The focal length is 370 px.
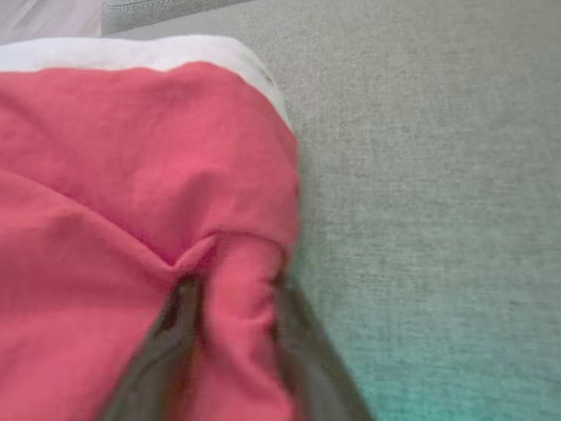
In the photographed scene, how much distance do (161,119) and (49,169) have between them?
3.8 centimetres

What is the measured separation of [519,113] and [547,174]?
30 mm

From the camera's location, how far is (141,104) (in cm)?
11.5

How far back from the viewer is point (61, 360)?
0.264 feet

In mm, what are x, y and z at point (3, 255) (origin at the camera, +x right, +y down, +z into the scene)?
(-74, 12, 90)

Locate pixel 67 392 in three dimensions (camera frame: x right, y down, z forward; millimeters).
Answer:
(-48, 41, 74)

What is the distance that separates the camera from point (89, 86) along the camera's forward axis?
0.392 feet

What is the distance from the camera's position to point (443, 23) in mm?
195

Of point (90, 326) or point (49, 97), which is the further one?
point (49, 97)

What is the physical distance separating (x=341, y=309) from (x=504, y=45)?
141 millimetres

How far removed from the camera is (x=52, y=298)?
90 millimetres

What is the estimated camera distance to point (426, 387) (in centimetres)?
9.2

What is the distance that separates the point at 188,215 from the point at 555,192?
0.110m

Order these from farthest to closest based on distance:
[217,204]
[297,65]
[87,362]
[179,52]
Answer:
1. [297,65]
2. [179,52]
3. [217,204]
4. [87,362]

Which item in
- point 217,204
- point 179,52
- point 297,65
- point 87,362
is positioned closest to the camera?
point 87,362

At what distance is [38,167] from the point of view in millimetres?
108

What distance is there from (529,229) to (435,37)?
11.0 centimetres

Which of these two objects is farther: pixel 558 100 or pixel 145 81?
pixel 558 100

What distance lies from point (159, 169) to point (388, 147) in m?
0.083

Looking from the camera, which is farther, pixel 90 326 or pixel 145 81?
pixel 145 81

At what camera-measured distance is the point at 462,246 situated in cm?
11.5

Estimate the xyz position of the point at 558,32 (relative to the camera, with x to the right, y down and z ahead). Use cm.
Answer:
(11.6, -7.4, 17.6)

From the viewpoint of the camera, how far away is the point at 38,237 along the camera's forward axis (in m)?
0.092
